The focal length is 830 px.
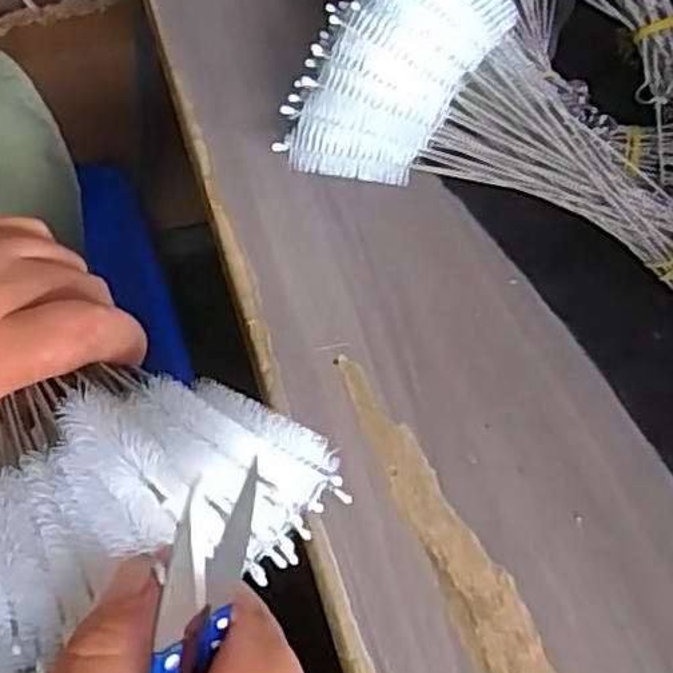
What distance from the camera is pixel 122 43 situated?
0.809m

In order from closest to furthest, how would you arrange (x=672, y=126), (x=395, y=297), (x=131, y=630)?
(x=131, y=630)
(x=395, y=297)
(x=672, y=126)

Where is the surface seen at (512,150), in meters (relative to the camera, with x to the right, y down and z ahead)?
(0.075, -0.081, 0.366)

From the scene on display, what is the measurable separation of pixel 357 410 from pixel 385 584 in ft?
0.227

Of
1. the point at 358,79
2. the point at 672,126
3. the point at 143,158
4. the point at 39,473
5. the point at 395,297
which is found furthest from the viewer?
the point at 143,158

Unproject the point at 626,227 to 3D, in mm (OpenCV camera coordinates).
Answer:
(127, -48, 380)

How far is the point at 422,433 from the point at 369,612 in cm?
7.5

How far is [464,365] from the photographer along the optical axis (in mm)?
362

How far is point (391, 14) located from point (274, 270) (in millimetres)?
119

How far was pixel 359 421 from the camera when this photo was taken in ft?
1.112

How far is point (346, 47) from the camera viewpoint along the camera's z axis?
0.331 metres

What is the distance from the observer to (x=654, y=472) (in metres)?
0.350

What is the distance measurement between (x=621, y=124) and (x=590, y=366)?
13.0 centimetres

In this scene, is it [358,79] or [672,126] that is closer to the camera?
[358,79]

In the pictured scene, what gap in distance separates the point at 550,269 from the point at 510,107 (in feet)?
0.273

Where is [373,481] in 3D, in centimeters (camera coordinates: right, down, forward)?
(1.4, 5.6, 32.6)

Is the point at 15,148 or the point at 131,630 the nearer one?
the point at 131,630

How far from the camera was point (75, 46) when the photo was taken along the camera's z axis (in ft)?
2.676

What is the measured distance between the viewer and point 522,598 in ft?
1.022

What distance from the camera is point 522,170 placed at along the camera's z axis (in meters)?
0.371

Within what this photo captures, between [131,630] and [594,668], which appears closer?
[131,630]

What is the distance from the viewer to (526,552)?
0.321 metres

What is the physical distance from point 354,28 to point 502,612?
8.94 inches
